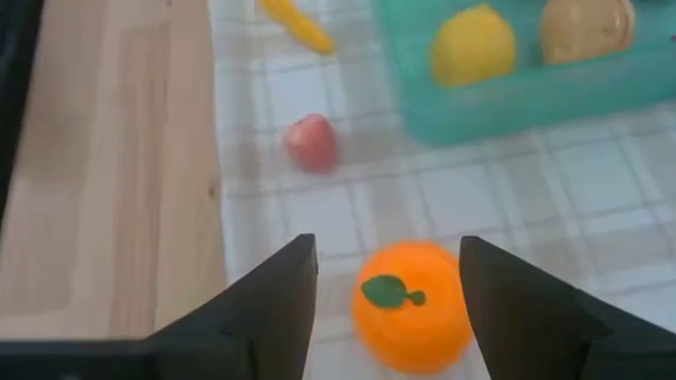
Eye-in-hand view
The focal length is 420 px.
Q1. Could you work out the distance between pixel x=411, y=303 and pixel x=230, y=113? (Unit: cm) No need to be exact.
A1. Best guess: 15 cm.

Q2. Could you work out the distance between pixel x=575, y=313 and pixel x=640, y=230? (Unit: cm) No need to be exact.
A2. Best guess: 18 cm.

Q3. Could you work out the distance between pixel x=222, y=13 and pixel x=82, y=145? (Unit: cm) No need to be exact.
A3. Best guess: 12 cm.

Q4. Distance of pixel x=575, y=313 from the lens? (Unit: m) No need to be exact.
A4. Roughly 0.06 m.

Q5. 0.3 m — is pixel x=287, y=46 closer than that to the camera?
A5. Yes.

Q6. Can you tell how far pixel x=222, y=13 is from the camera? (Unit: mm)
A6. The camera is 265 mm from pixel x=222, y=13.

